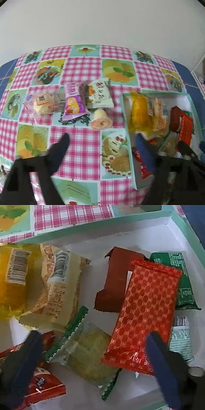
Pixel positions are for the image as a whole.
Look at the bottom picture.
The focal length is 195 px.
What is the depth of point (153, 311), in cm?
18.7
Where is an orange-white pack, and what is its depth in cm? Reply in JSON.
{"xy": [57, 289], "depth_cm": 19.0}
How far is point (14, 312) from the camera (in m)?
0.191
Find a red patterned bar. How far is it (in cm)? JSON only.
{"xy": [144, 312], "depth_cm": 18.8}
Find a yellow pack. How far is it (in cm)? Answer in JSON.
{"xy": [8, 285], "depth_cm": 19.2}
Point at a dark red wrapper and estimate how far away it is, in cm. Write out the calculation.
Position in the image: (115, 277)
Endpoints: (95, 309), (134, 251)
Apparent span = sqrt((134 - 95)^2 + (309 - 251)^2) = 70 px
Actual span: about 8.6 cm
Depth = focal length * actual span / apparent span = 195 * 8.6 / 70 = 24.0 cm
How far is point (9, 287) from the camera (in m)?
0.192
